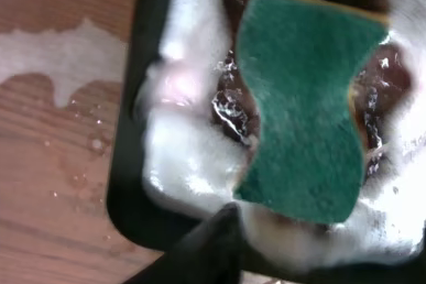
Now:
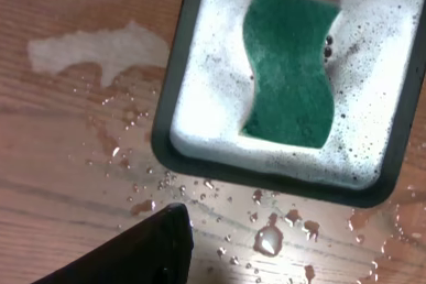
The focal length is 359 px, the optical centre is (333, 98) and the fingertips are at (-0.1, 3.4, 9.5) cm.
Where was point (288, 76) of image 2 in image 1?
[299, 131]
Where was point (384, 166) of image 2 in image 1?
out of view
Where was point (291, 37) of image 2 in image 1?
[305, 74]
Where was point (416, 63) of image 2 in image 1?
out of view
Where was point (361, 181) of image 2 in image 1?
[396, 255]
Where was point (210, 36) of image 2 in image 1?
[187, 54]
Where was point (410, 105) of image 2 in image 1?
out of view
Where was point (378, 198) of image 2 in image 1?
out of view
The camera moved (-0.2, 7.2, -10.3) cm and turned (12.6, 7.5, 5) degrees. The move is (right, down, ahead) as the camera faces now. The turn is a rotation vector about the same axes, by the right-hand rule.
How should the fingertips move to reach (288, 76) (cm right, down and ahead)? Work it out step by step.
Match in image 1: (299, 131)
Lens distortion: small
Without the rotation = (299, 131) rotated by (-12.6, -7.5, -5) degrees = (255, 221)
Shift in y = 221 − 76 = 145 px
Pixels from centre = 221 − 98 = 123 px
Depth = (focal length × move down − pixels from centre × move ahead) ÷ shift = (359 × 7.2 − 123 × (-10.3)) ÷ 145 = (2584.8 − (-1266.9)) ÷ 145 = 3851.7 ÷ 145 = 26.6 cm
Right of the camera = (x − centre x) × depth ÷ focal length = (288 − 333) × 26.6 ÷ 359 = -3.3 cm
Down from the camera = (y − centre y) × depth ÷ focal length = (76 − 98) × 26.6 ÷ 359 = -1.6 cm
From the fingertips = (right, down, depth) − fingertips = (-3.3, -1.6, 26.6) − (-0.1, 3.4, 9.5) = (-3.2, -5.0, 17.1) cm
Between the fingers? no
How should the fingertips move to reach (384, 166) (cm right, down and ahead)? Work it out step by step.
Match in image 1: out of view, so can't triangulate
Estimated depth ≈ 30.6 cm
Right of the camera = (x − centre x) × depth ÷ focal length = (384 − 333) × 30.6 ÷ 359 = 4.3 cm
Down from the camera = (y − centre y) × depth ÷ focal length = (166 − 98) × 30.6 ÷ 359 = 5.8 cm
From the fingertips = (right, down, depth) − fingertips = (4.3, 5.8, 30.6) − (-0.1, 3.4, 9.5) = (4.4, 2.4, 21.1) cm
Between the fingers? no
